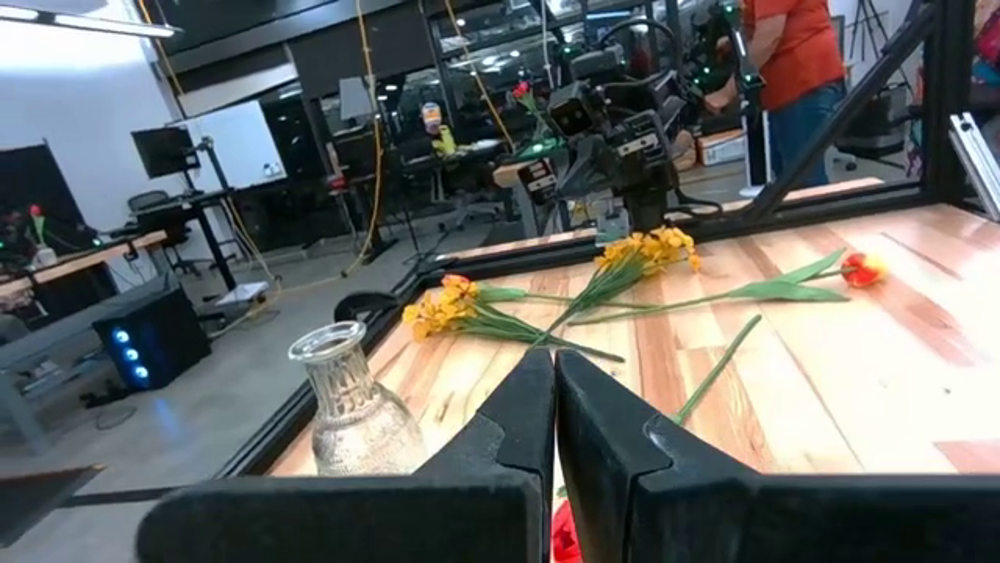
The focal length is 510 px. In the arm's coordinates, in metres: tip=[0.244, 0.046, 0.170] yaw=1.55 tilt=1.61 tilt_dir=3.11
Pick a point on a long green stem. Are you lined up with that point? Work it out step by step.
Long green stem: at (689, 407)
Going straight down, the gripper lands: below the image
Error right in the image ≈ 0.094 m
Error up in the image ≈ 0.241 m
Image right, in the arm's axes = (cos(yaw), sin(yaw)) = (cos(1.55), sin(1.55)) = (0.021, 1.000)
Image up, in the arm's axes = (-sin(yaw), cos(yaw)) = (-1.000, 0.021)
Move = error right · image right + error up · image up = 0.094 · (0.021, 1.000) + 0.241 · (-1.000, 0.021) = (-0.239, 0.099) m
Goal = tip + move = (0.244, 0.046) + (-0.239, 0.099) = (0.005, 0.145) m
Length of the move = √((-0.239)² + 0.099²) = 0.259 m
Lined up (within 0.02 m)? 0.259 ≥ 0.02, so no
